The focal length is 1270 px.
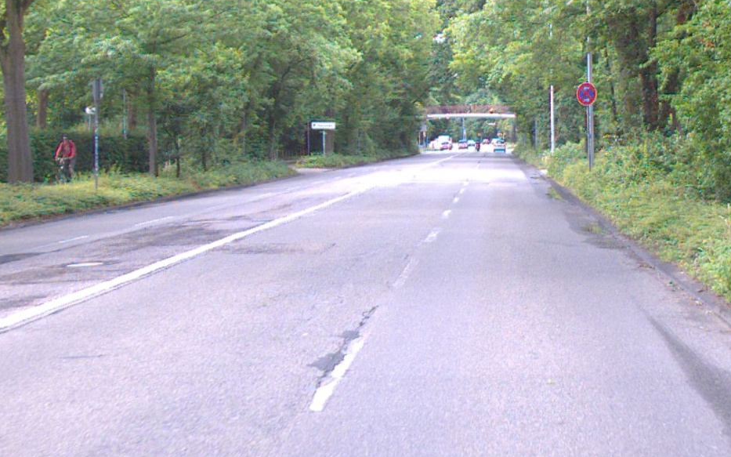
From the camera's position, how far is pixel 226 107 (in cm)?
4889

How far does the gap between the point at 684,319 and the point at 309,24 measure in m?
47.1

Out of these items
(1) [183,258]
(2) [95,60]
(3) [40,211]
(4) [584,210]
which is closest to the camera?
(1) [183,258]

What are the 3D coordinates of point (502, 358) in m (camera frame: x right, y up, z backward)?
(0.95, -0.86, -8.85)

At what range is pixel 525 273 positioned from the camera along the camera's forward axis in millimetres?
14607

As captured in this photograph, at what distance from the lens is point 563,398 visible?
7483mm

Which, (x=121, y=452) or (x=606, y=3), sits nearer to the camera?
(x=121, y=452)

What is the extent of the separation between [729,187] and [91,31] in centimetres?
2812

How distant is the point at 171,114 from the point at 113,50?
590 centimetres

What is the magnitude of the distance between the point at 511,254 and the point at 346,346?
25.5ft

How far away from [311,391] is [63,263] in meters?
9.75

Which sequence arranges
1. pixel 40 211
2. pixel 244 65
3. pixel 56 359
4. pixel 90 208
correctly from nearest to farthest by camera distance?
pixel 56 359
pixel 40 211
pixel 90 208
pixel 244 65

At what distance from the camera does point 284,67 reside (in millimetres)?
63115

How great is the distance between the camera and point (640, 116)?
29299mm

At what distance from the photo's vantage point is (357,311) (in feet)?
37.6

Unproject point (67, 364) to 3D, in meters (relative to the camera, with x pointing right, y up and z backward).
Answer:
(-2.00, -0.87, -9.01)

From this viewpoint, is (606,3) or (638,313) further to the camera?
(606,3)

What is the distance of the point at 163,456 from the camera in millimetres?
6418

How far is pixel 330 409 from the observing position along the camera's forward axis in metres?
7.31

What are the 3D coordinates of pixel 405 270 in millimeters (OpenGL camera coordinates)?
(470, -469, -14990)

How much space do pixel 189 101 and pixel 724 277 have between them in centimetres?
3678

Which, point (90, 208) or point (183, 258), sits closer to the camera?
point (183, 258)

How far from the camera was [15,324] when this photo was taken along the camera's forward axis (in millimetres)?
10876
